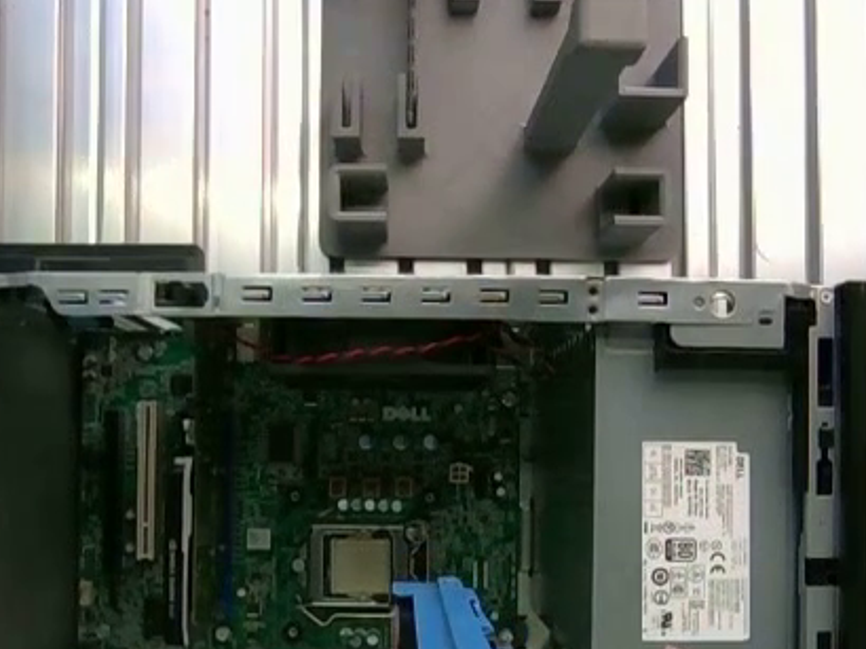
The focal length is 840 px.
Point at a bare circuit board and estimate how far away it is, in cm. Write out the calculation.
Position in the image: (262, 495)
Edge pixels: (82, 553), (519, 564)
Apparent span = √((519 - 82)² + (564 - 553)²) = 437 px
True span ≈ 24.2 cm
Distance from the camera = focal length · true span / apparent span = 840 · 24.2 / 437 = 46.5 cm
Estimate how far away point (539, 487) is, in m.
0.46
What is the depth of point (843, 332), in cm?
31.6
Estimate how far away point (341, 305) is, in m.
0.31
